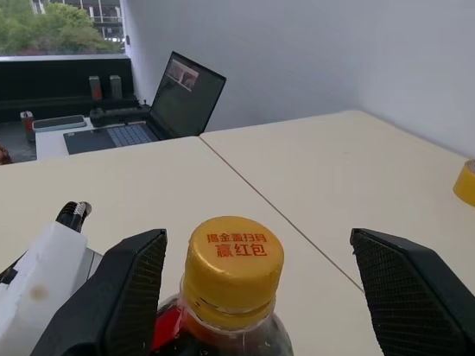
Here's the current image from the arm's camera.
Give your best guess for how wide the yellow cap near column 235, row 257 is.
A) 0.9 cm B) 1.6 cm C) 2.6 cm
C

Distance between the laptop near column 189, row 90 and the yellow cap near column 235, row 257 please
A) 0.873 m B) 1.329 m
A

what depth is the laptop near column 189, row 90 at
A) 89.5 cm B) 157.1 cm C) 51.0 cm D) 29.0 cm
A

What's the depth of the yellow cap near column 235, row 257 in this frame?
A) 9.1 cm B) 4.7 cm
A

